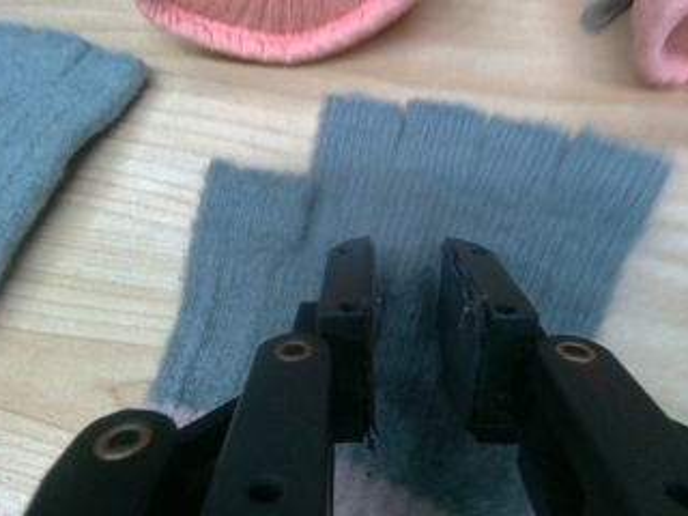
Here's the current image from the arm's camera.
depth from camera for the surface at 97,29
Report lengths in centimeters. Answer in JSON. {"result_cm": 17.8}
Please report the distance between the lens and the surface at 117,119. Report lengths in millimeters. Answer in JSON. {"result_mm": 160}
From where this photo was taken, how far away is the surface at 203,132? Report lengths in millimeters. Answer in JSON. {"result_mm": 154}
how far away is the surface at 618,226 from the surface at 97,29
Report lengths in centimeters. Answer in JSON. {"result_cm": 19.2}
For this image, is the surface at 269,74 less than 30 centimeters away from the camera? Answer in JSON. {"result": true}
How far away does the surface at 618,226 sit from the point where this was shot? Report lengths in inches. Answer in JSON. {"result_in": 4.8}
